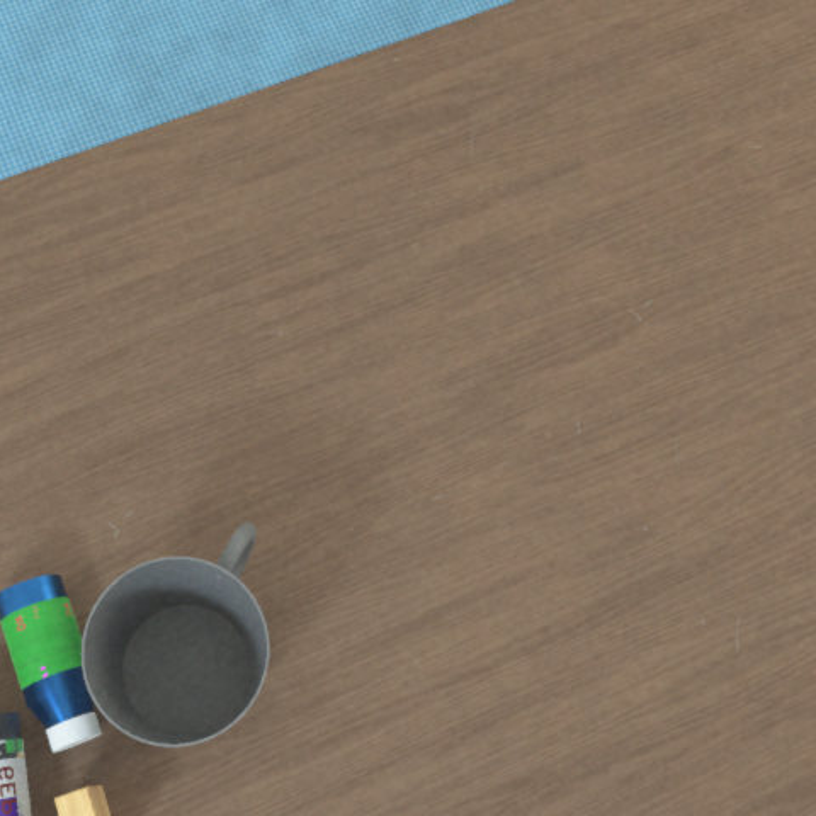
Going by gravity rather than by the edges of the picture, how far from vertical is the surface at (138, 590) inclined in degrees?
5 degrees

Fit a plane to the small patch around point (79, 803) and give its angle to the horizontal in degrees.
1 degree

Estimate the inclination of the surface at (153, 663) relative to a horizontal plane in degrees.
0 degrees

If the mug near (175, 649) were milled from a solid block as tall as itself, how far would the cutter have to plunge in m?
0.110 meters

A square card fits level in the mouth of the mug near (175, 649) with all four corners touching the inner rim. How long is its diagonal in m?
0.097 meters

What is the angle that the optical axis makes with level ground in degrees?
70 degrees

